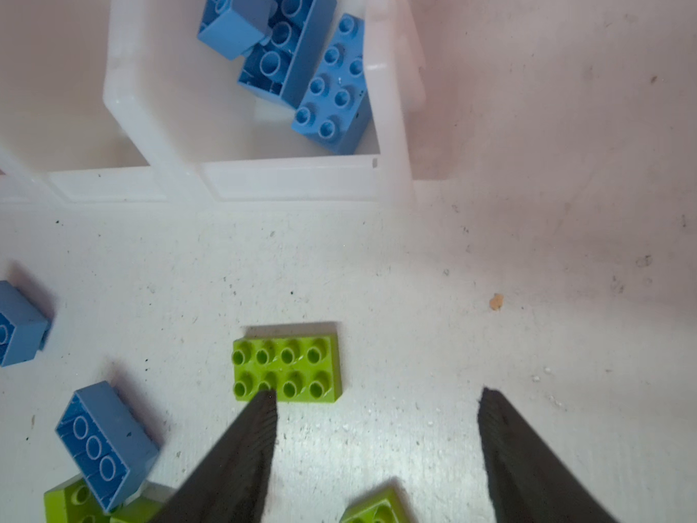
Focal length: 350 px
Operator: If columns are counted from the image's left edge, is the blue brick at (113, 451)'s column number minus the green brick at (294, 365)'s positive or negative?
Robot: negative
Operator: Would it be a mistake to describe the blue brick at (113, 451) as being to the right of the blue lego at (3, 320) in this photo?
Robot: no
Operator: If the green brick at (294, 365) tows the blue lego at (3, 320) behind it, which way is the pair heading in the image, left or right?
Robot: right
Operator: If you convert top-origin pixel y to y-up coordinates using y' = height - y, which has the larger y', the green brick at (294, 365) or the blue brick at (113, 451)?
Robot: the green brick
